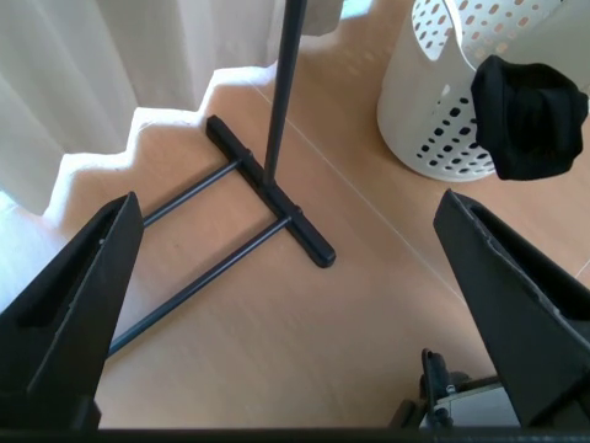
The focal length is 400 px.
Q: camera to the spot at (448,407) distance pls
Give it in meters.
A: 0.522 meters.
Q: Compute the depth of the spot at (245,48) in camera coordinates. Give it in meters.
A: 0.876 meters.
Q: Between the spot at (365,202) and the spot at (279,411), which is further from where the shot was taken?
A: The spot at (365,202).
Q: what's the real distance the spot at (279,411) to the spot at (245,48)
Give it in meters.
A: 0.740 meters.
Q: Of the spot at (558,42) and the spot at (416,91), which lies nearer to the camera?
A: The spot at (416,91).
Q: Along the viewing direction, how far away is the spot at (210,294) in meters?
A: 0.762 meters.
